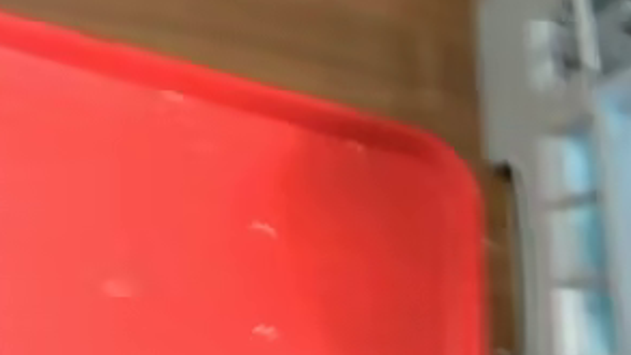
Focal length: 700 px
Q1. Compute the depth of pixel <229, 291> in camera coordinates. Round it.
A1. 16 in

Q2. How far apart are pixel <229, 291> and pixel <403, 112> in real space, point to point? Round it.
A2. 8 in

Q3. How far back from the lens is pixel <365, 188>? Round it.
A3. 18 in

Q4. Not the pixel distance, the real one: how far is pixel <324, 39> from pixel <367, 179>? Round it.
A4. 4 in

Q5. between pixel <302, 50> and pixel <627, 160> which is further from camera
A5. pixel <302, 50>

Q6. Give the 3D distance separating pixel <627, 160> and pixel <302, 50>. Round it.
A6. 9 in

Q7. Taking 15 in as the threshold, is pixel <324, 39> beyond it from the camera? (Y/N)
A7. Y

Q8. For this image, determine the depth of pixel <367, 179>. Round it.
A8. 19 in

